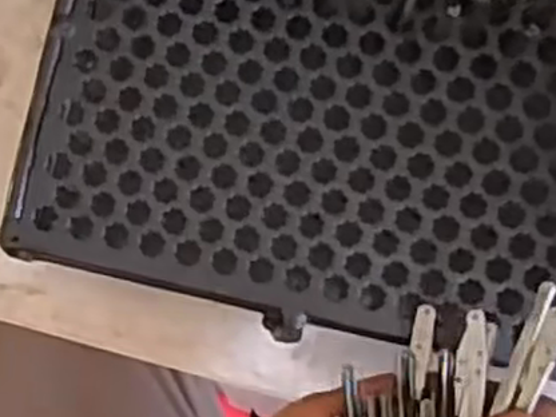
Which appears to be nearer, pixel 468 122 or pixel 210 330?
pixel 468 122

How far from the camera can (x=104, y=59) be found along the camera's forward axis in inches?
12.07

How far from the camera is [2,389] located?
426 millimetres

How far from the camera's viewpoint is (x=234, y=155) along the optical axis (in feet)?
1.000

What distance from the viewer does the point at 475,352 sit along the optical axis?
0.293 m

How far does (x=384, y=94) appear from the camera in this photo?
313mm

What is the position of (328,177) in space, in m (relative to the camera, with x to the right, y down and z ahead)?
(0.015, -0.010, 0.307)

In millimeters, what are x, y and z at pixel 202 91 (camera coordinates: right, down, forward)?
(-24, -37, 308)

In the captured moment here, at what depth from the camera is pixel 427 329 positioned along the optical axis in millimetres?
296

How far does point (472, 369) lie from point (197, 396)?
213 mm

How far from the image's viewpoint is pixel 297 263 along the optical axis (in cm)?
30.2

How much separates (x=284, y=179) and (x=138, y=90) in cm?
5.5

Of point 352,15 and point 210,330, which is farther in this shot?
point 210,330

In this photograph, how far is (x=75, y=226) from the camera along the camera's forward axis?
30.0 cm

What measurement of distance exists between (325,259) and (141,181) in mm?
63

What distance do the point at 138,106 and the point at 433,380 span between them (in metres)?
0.124

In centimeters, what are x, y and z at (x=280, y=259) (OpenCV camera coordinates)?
(0.0, 1.6, 30.2)

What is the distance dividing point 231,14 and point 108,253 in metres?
0.086

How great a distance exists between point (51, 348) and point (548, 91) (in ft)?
0.806

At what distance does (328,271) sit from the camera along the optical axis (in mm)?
302

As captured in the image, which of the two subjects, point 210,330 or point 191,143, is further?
point 210,330
